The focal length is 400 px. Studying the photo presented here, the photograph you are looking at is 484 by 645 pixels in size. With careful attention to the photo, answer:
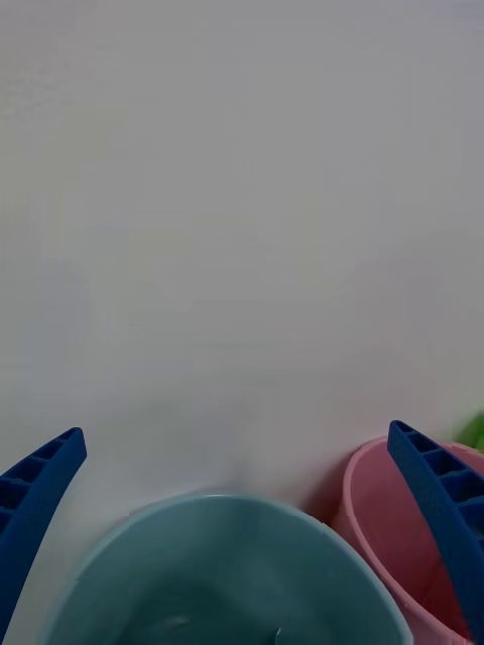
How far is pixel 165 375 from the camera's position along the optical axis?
19.5cm

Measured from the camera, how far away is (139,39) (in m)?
0.133

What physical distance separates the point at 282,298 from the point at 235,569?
175 mm

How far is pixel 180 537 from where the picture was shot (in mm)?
233

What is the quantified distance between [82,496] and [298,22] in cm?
23.7

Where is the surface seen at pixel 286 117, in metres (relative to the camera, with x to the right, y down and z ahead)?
(0.020, -0.088, 0.167)

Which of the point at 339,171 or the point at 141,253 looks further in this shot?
the point at 339,171

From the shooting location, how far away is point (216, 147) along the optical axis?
0.524 feet

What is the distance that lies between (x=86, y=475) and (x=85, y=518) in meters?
0.030

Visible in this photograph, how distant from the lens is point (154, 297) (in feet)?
0.574

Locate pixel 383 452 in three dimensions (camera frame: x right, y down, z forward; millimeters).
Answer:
(111, 99, 307)

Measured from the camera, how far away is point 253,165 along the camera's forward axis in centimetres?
17.0

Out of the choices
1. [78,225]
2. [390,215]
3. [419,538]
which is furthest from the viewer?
[419,538]

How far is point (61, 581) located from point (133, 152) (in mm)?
228

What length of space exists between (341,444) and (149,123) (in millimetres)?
242

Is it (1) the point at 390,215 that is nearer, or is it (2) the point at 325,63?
(2) the point at 325,63

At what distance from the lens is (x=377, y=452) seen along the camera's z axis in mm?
303

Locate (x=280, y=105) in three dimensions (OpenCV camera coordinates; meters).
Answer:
(0.017, -0.092, 0.164)

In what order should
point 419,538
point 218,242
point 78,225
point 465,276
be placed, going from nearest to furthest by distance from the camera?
point 78,225 → point 218,242 → point 465,276 → point 419,538

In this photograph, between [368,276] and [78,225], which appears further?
[368,276]

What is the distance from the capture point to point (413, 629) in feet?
0.653

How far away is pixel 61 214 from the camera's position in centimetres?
14.5
